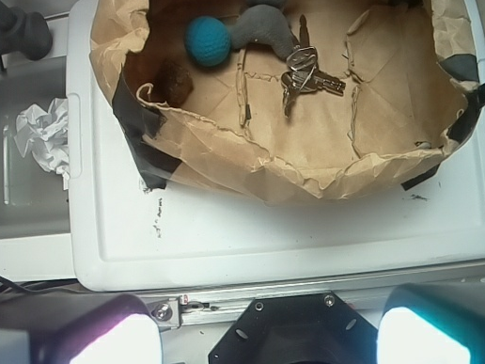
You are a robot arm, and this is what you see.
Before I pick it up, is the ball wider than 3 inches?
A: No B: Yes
A
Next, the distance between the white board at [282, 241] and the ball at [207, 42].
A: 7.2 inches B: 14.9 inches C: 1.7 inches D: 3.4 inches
A
